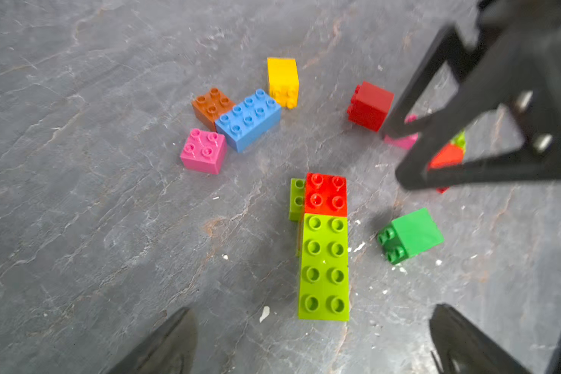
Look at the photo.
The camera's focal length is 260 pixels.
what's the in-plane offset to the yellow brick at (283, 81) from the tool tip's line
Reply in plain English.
The alignment correction needed for the yellow brick at (283, 81) in the end effector's frame is 3.1 cm to the left and 5.6 cm up.
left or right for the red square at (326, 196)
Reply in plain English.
The side of the gripper that the red square at (326, 196) is on is the right.
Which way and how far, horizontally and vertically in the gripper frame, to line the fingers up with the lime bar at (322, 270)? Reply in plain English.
The in-plane displacement from the gripper axis to the lime bar at (322, 270) amounts to 0.6 cm to the right and 3.4 cm down.
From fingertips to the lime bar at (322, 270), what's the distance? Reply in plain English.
The Euclidean distance from the gripper fingertips to the lime bar at (322, 270) is 7.2 cm.
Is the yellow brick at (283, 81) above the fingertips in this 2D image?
Yes.
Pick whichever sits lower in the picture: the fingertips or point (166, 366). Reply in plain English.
In the picture, point (166, 366) appears lower than the fingertips.
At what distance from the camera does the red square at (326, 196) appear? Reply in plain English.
The estimated depth of the red square at (326, 196) from the camera is 19.2 cm.
